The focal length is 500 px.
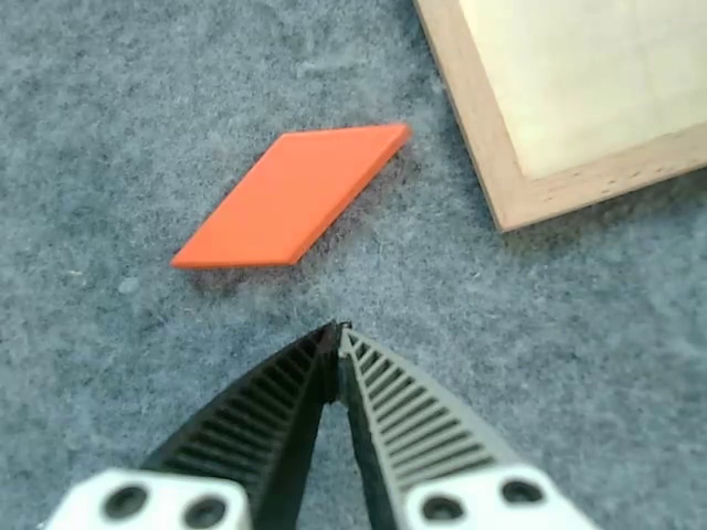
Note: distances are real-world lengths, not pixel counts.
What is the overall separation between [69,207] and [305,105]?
0.261ft

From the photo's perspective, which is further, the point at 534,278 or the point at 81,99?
the point at 81,99

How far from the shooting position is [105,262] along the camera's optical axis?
150 millimetres

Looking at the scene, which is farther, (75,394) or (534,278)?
(75,394)

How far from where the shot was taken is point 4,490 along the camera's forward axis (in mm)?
150

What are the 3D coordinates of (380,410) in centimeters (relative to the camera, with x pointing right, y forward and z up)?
(0.5, 9.6, -2.8)

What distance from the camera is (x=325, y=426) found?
0.438 ft

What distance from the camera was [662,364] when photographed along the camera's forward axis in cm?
12.0

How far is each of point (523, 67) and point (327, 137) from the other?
0.054 meters

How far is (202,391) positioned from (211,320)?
0.066 ft

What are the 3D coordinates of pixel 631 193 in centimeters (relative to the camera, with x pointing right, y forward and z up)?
(6.9, 12.4, 1.7)

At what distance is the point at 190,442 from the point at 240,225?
62 millimetres

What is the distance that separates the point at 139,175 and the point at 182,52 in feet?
0.128

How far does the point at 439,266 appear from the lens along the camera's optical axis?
0.432ft

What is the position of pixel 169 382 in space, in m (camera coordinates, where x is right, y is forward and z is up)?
(-0.052, 0.143, -0.034)

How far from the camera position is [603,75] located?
0.412 feet

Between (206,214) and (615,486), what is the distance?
0.128 m

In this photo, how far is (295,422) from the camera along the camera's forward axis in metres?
0.094

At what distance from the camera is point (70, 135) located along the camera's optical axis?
15.6 cm

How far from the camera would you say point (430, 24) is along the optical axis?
0.128m

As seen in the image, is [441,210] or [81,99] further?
[81,99]
